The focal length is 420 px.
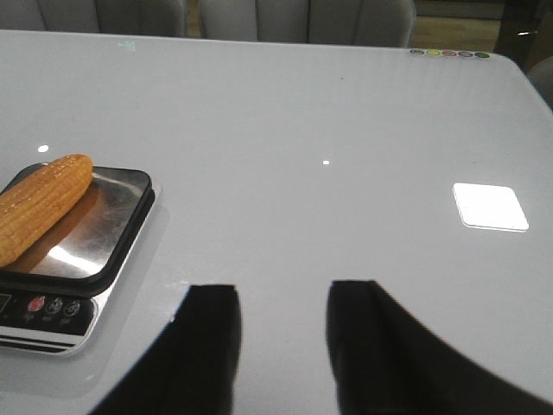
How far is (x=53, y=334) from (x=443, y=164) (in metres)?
0.45

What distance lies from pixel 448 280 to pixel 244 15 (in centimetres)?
84.4

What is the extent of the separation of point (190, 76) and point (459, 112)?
41.5 cm

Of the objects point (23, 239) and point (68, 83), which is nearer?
point (23, 239)

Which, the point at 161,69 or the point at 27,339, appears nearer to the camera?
the point at 27,339

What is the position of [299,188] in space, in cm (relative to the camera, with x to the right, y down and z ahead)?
(2.9, -1.1, 48.6)

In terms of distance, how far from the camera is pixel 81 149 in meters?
0.53

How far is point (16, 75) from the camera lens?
68.5 cm

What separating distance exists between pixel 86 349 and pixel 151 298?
0.06 meters

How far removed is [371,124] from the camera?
59.2 centimetres

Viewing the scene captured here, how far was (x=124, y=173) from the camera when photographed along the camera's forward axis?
1.430 feet

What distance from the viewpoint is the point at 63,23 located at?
3.565ft

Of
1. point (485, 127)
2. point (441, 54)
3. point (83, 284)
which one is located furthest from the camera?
point (441, 54)

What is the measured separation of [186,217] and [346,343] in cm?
37.3

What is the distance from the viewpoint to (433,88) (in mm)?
669

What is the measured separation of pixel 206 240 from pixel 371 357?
1.143ft

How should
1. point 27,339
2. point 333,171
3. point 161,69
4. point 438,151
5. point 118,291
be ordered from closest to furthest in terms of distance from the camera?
point 27,339, point 118,291, point 333,171, point 438,151, point 161,69

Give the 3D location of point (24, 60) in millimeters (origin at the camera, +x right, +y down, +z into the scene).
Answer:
(-422, -233, 728)

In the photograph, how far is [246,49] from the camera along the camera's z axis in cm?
77.4

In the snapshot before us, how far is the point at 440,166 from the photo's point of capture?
0.52 metres

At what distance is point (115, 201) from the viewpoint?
0.40 m

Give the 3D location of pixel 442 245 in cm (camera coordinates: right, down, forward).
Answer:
(16.8, 4.7, 42.4)
